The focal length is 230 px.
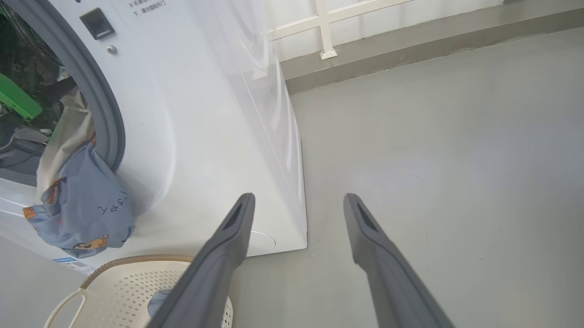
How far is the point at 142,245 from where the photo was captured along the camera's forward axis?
414mm

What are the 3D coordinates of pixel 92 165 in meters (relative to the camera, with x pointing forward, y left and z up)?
(0.288, 0.267, -0.002)

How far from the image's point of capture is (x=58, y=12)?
18.0 centimetres

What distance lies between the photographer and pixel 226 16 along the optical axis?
0.227 meters

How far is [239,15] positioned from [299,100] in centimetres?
60.6

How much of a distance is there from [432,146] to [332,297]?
17.00 inches

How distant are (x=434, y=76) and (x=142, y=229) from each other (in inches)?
36.42

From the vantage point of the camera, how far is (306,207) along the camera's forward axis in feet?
1.771

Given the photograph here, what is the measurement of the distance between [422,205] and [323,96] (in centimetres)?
53.6

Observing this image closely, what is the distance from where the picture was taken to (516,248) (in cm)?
35.9

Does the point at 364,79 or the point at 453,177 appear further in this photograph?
the point at 364,79

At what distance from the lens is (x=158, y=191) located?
12.73 inches

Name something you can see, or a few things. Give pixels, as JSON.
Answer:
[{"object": "grey ring", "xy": [109, 123]}]

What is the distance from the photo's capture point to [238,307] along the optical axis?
0.422 metres

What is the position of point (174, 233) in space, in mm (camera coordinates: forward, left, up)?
(385, 206, -121)

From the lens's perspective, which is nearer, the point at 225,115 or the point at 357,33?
the point at 225,115

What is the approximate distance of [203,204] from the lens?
33.0 centimetres

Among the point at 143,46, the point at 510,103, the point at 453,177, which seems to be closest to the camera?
the point at 143,46
